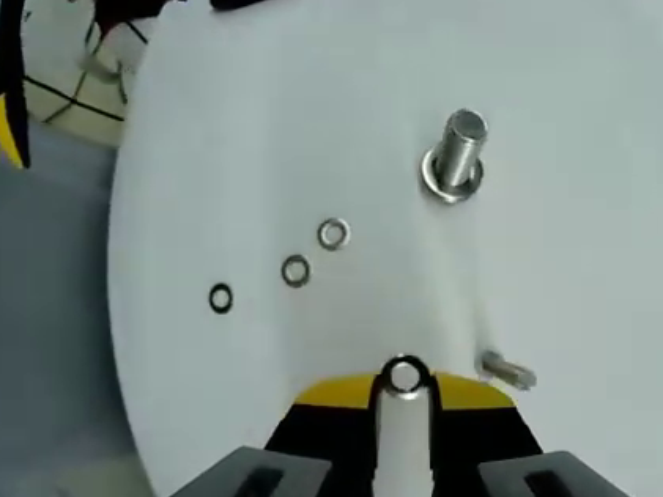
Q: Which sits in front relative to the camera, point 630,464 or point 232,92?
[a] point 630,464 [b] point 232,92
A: [a] point 630,464
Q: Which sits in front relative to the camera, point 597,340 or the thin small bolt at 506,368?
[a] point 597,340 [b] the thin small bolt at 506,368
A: [b] the thin small bolt at 506,368
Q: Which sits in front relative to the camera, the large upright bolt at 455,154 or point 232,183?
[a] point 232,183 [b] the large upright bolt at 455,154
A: [b] the large upright bolt at 455,154
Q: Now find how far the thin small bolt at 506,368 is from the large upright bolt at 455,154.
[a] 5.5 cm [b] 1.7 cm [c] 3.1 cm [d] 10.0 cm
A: [d] 10.0 cm
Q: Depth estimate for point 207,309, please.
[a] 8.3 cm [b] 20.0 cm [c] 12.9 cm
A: [b] 20.0 cm
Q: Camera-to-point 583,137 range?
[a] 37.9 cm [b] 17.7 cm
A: [b] 17.7 cm
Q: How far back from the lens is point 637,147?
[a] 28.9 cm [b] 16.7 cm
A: [b] 16.7 cm
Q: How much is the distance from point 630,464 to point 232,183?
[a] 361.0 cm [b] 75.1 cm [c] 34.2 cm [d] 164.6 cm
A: [c] 34.2 cm
